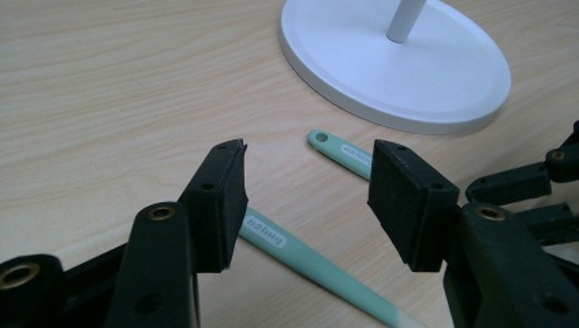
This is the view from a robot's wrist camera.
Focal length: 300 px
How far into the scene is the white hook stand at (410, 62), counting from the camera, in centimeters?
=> 24.9 centimeters
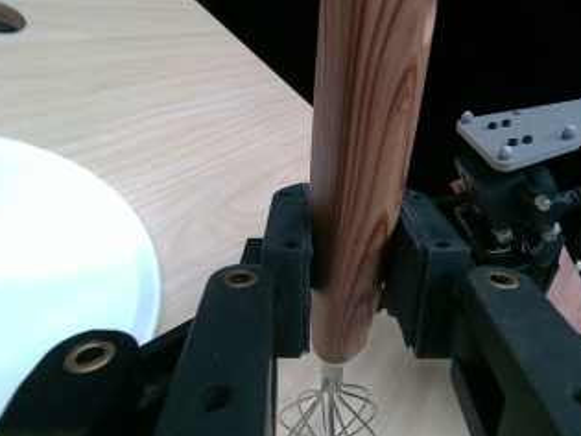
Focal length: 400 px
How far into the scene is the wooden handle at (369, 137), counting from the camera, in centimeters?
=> 7.6 centimeters
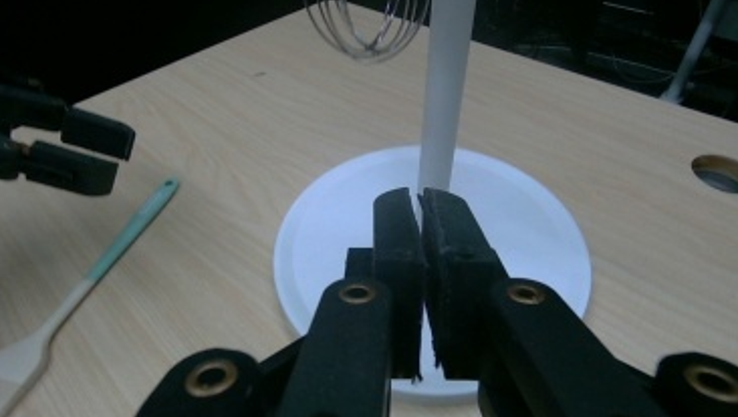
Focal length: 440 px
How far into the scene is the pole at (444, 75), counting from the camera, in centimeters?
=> 20.3 centimeters
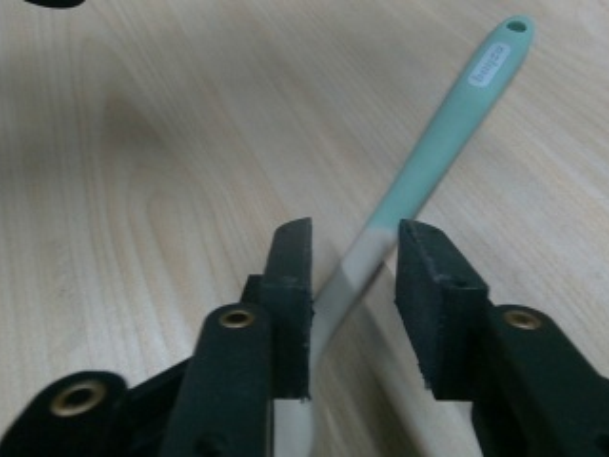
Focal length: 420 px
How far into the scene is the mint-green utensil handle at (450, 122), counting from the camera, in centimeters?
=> 12.8 centimeters
